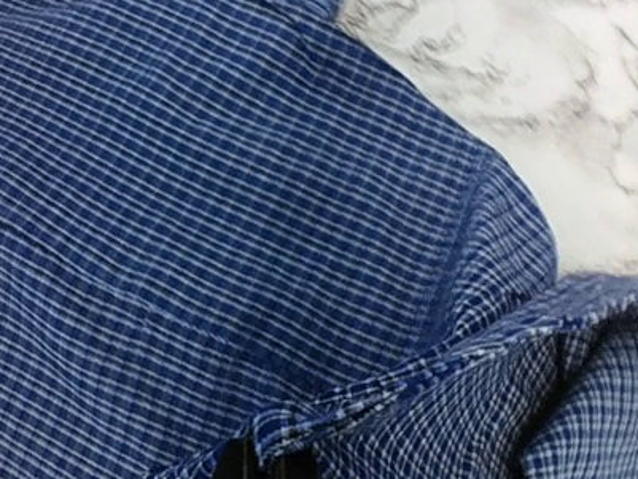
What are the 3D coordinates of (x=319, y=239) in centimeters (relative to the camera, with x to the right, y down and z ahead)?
(0.0, 0.0, 21.2)

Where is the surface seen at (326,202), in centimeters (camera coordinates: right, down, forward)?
(0.3, -1.4, 21.6)

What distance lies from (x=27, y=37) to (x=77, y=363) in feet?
0.498

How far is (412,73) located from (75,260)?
170 millimetres

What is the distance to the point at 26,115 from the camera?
8.21 inches

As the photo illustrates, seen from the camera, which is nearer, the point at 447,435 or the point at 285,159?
the point at 447,435

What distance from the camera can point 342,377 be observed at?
0.201 metres

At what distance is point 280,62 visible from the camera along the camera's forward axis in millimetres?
221

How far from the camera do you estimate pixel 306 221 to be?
213mm

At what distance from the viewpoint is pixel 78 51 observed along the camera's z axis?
0.217m

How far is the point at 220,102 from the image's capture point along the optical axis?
0.219 meters

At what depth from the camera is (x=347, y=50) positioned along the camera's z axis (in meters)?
0.225

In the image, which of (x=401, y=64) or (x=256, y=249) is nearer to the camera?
(x=256, y=249)

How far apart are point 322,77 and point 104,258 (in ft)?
0.382

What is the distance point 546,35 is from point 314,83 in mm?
137

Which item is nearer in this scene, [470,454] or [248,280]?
[470,454]

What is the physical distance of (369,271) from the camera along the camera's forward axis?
0.693 feet
